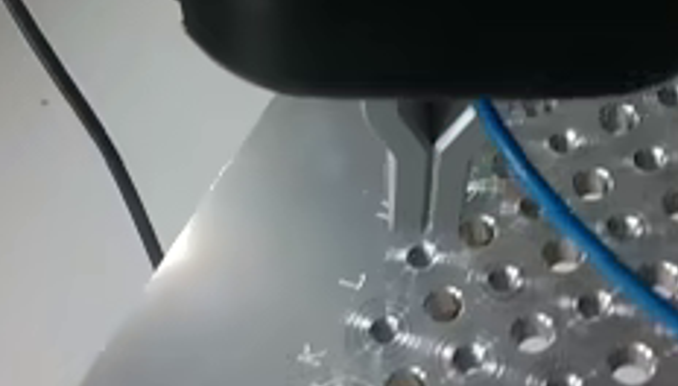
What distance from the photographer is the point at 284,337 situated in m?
0.201

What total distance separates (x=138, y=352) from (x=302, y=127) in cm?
7.2

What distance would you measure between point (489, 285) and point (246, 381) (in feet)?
0.188

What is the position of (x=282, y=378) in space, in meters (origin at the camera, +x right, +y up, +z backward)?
(-0.012, -0.040, -0.195)

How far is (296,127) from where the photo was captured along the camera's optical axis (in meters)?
0.239

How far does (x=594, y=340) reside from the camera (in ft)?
0.595

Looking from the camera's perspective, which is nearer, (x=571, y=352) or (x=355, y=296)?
(x=571, y=352)

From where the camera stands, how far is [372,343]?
0.194 metres

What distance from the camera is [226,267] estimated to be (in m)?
0.217

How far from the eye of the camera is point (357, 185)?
222mm

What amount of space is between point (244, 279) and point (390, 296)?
0.122 ft

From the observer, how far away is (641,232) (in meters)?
0.193

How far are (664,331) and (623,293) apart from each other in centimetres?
1.1

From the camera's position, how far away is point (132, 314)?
0.709ft

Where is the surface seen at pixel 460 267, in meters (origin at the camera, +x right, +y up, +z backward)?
(0.027, -0.017, -0.200)

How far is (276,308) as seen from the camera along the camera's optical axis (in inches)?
8.13

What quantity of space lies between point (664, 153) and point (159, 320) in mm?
125

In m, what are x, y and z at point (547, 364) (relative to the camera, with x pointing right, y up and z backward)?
(0.043, -0.035, -0.181)
